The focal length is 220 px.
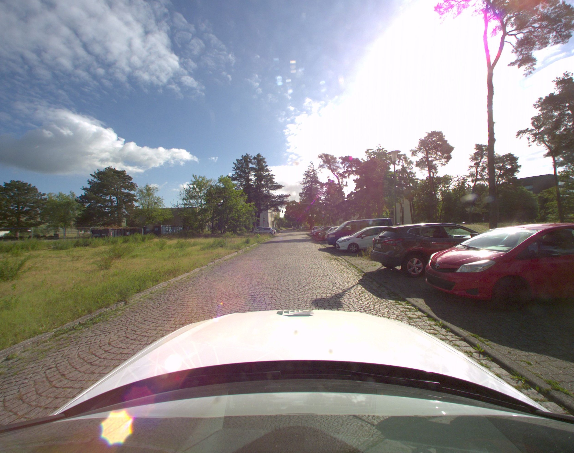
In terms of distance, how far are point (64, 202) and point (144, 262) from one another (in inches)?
3032

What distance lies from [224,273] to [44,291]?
14.1 feet

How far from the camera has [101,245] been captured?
1874 centimetres

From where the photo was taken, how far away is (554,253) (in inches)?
146

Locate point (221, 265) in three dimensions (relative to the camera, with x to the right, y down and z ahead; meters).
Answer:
(-2.84, 1.66, 9.76)

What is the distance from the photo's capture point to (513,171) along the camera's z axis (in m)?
48.4

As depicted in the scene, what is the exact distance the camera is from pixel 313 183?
78771mm

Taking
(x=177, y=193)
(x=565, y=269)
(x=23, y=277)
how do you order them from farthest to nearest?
(x=177, y=193) → (x=23, y=277) → (x=565, y=269)

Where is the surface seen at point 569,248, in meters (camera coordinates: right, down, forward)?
(5.08, 0.39, 3.89)

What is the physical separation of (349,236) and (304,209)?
6678cm

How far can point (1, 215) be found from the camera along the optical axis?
6142 cm

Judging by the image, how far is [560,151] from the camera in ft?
106

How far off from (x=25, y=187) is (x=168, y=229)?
6822 centimetres

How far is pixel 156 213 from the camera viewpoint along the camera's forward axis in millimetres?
62997

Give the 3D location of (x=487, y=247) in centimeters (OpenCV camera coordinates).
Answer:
(396, 41, 430)

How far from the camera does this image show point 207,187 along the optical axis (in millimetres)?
36734

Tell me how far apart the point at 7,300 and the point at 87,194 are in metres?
65.0

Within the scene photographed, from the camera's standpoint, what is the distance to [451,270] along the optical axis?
4.41 metres

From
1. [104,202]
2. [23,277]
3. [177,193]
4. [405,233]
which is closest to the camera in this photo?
[405,233]

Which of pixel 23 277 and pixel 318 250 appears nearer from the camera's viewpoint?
pixel 23 277

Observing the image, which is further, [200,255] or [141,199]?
[141,199]

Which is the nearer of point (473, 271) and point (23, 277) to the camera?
point (473, 271)

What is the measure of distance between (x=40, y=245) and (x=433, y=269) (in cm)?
2393
